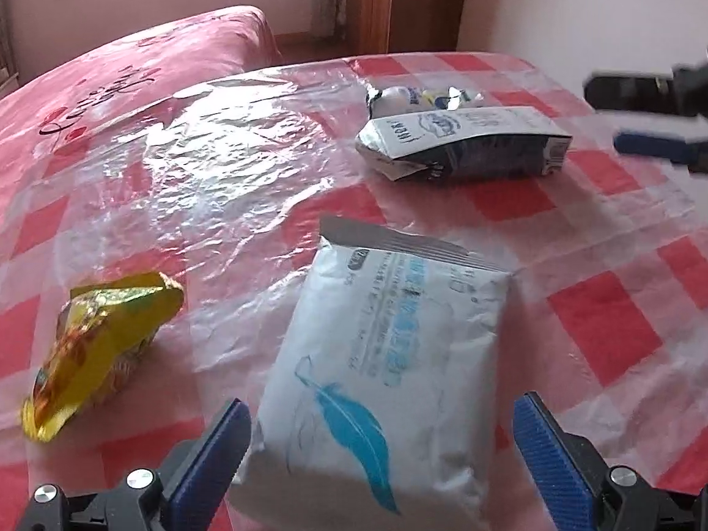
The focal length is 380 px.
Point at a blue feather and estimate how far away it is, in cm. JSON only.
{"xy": [358, 434], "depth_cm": 11.4}
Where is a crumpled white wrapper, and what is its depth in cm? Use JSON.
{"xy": [417, 98], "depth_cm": 25.3}
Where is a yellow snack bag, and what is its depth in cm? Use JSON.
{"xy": [99, 346], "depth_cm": 11.8}
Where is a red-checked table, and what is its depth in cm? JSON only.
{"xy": [619, 317], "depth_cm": 17.4}
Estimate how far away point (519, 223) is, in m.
0.21
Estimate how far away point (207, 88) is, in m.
0.31
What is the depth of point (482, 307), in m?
0.15
